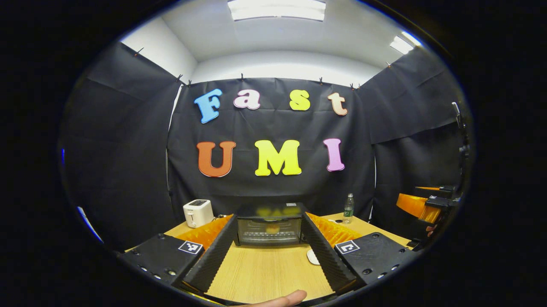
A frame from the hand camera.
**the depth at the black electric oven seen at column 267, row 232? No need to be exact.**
~47 centimetres

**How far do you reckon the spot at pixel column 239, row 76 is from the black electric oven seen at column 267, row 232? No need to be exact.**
~145 centimetres

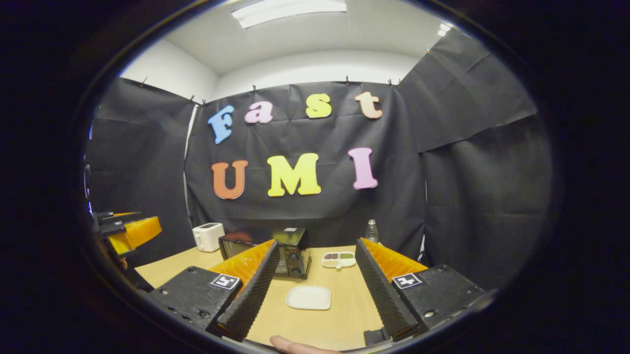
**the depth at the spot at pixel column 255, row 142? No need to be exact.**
~107 centimetres

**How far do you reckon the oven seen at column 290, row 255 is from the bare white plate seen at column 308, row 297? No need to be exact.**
~19 centimetres

